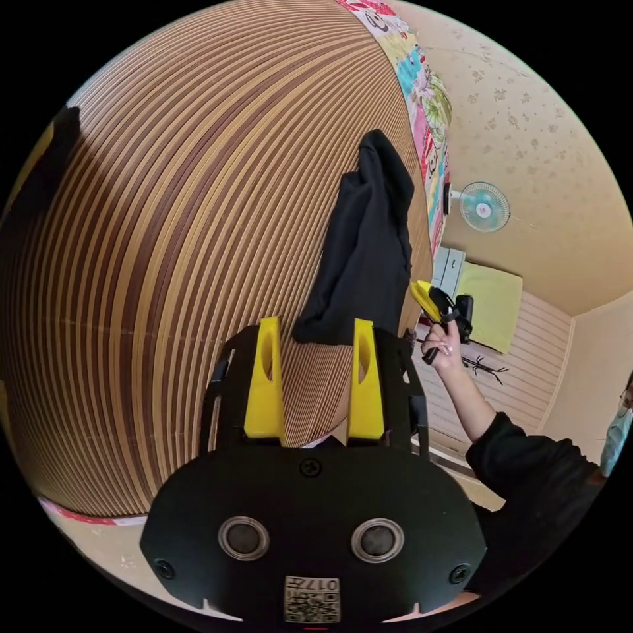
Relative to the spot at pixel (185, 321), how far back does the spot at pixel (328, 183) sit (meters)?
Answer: 0.059m, approximately.
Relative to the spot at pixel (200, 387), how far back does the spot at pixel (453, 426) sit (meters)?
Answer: 1.941m, approximately.
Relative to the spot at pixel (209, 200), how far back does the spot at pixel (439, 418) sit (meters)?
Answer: 2.122m, approximately.
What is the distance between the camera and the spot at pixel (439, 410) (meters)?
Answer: Roughly 2.241m from the viewpoint.
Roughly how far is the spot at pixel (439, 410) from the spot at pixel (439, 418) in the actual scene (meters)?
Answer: It's about 0.130m.
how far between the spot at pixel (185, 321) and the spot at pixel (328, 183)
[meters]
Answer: roughly 0.204m
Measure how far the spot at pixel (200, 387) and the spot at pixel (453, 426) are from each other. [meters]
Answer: Approximately 3.246m.
